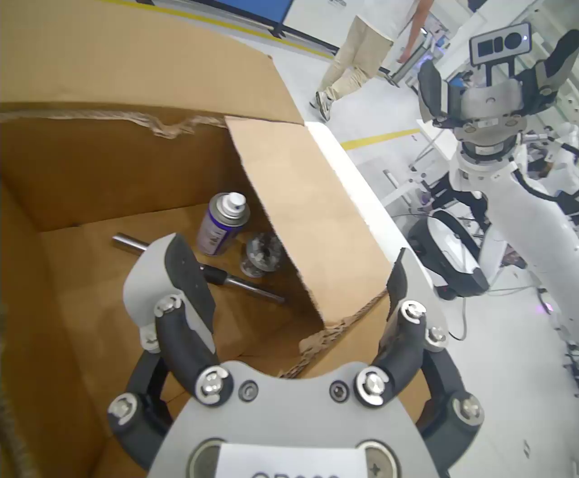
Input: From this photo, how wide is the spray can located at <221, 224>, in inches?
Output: 1.7
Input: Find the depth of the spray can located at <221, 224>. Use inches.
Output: 9.0
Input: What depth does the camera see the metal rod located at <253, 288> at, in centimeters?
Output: 30.0
